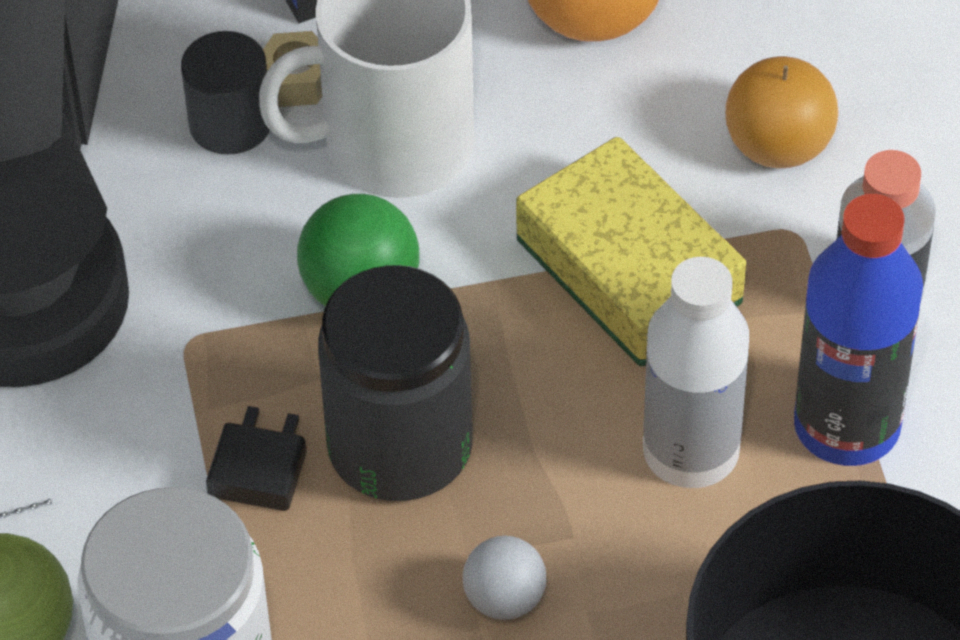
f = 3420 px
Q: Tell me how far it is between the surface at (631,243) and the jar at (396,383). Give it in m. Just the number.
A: 0.20
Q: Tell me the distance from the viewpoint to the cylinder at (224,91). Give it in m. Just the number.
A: 1.90
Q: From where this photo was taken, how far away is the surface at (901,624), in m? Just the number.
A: 1.75
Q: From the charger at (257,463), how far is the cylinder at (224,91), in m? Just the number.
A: 0.23
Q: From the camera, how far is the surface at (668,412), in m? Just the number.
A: 1.76
